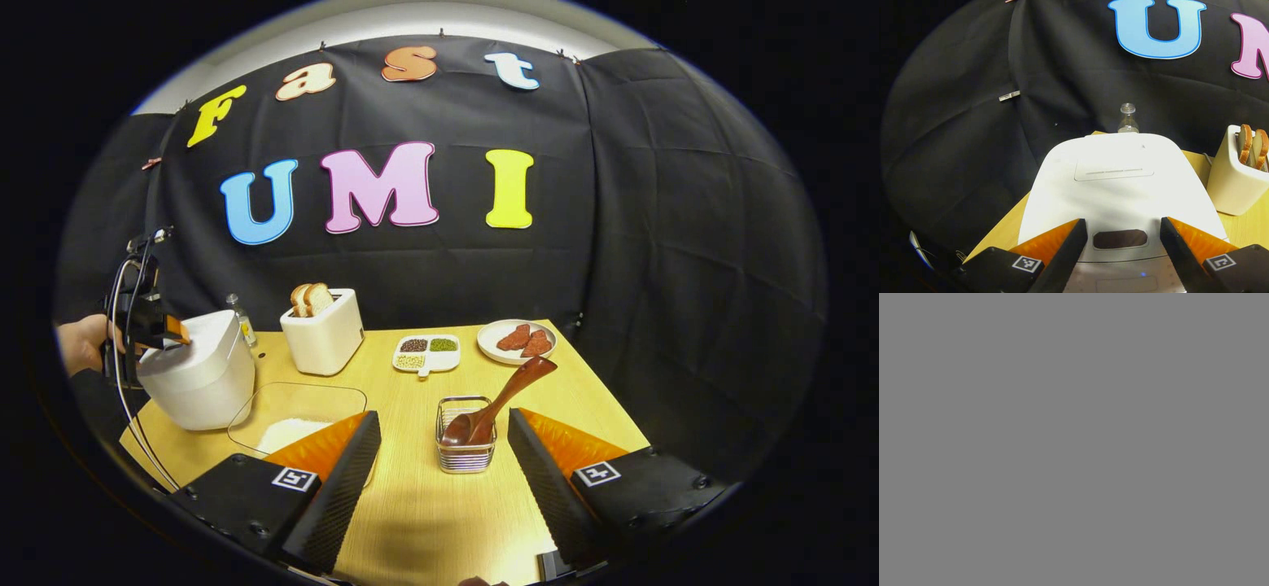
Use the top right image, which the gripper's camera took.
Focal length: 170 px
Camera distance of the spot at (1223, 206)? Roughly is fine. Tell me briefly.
Roughly 231 millimetres.

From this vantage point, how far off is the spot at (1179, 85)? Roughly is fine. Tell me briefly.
About 406 millimetres from the camera.

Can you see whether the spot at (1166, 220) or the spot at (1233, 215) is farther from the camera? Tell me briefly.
Probably the spot at (1233, 215).

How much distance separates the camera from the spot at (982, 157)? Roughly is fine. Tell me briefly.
717 millimetres.

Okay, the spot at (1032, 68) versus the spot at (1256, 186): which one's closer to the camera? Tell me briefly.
It looks like the spot at (1256, 186) is nearer.

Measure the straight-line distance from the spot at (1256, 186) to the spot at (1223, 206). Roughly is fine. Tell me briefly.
That's roughly 110 millimetres.

